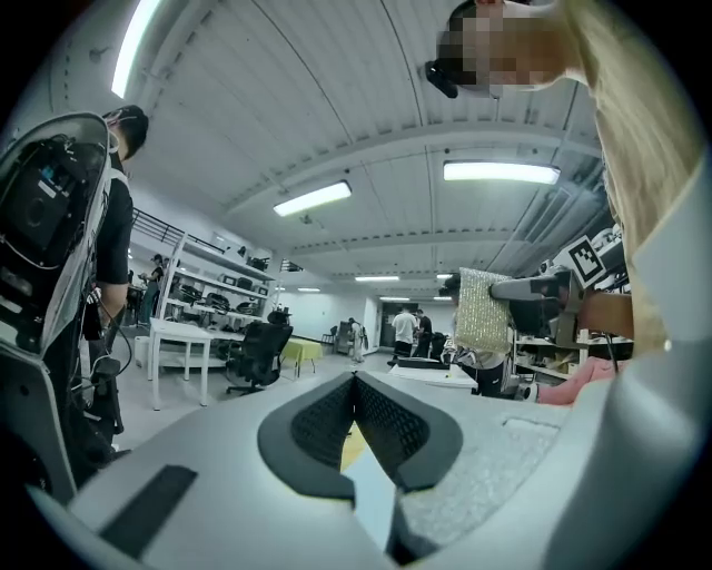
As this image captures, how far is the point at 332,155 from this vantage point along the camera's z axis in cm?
164.0

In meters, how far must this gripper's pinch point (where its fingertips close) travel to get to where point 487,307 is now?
0.237

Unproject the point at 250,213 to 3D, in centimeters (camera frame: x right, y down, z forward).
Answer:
(-212.6, -145.8, 294.5)

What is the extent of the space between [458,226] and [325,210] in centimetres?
247.4

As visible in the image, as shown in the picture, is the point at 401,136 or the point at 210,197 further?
the point at 210,197

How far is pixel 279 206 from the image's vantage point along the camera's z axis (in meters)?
2.173

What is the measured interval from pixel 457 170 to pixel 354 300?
4813 millimetres

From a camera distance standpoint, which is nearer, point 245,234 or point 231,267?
point 231,267

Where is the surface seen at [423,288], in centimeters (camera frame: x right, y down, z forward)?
(238.8, 15.4, 561.8)

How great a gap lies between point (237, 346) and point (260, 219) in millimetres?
2564

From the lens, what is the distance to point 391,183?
2.072 m

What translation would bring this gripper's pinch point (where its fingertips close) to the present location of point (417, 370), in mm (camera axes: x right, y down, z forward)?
(551, 714, 1241)

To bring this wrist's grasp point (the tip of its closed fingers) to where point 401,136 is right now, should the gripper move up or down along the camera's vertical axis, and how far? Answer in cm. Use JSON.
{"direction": "up", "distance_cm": 154.1}

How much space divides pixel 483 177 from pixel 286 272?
6.129 metres

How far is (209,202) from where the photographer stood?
2.486 m

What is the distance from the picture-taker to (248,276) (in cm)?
337.2

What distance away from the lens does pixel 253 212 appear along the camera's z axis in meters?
2.919

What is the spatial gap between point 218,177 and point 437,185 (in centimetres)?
339.6

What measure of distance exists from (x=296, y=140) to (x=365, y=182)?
40.88 inches

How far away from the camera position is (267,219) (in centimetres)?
316.5

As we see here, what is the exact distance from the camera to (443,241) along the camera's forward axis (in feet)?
9.670

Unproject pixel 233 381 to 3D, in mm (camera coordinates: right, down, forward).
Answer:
(-1911, 1519, 2063)

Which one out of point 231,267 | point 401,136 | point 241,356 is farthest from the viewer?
point 231,267

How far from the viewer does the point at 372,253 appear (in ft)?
13.920

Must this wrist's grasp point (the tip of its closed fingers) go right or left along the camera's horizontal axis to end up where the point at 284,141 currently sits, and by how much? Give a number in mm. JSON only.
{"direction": "left", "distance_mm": 855}

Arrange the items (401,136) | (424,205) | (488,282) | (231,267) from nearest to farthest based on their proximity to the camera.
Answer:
(488,282) < (401,136) < (424,205) < (231,267)

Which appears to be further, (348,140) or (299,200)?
(299,200)
